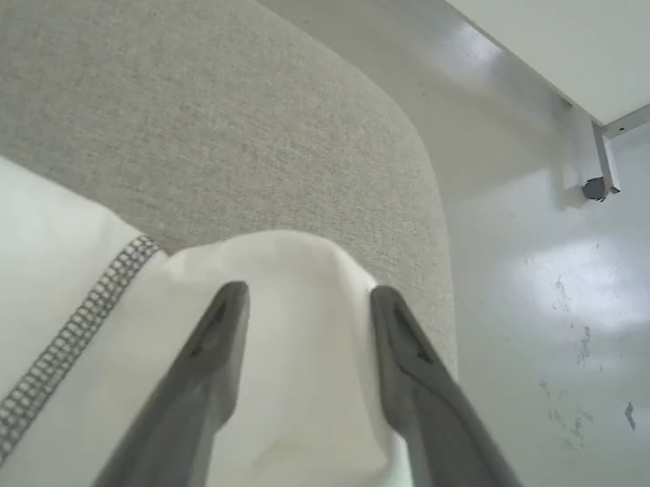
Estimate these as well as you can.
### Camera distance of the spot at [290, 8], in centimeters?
76.8

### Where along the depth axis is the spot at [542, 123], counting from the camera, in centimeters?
114.0

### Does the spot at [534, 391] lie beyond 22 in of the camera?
Yes.

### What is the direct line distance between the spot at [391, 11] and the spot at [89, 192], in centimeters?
95.0

